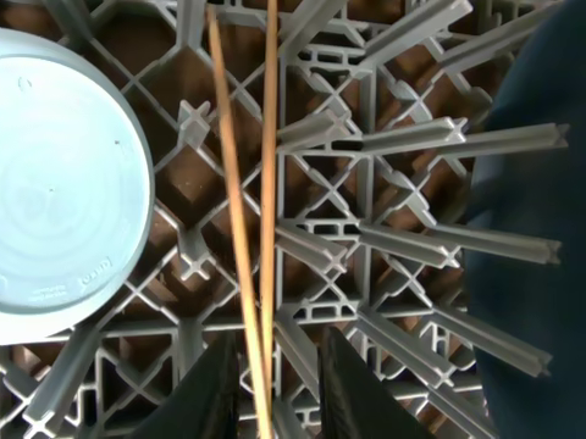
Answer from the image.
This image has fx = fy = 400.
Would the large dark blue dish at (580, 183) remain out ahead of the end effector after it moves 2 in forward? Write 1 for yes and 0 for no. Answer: 1
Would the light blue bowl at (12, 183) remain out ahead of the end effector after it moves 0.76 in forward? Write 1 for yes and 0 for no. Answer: 1
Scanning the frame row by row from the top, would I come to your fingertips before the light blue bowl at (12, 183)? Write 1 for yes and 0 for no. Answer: 0.
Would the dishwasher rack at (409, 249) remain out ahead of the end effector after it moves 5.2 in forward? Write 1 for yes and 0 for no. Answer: 0
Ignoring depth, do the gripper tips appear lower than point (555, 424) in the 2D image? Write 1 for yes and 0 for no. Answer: 0.
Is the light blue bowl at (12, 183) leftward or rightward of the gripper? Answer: My answer: left.
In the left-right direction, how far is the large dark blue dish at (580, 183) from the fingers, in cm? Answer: About 13.2 cm to the right.
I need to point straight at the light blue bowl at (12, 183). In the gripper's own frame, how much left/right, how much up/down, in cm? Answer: Go 7.5 cm to the left and 3.2 cm up.
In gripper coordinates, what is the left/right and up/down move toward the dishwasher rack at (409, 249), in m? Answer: The sideways and vertical offset from the gripper's axis to the dishwasher rack at (409, 249) is 0.065 m to the right and 0.021 m down.
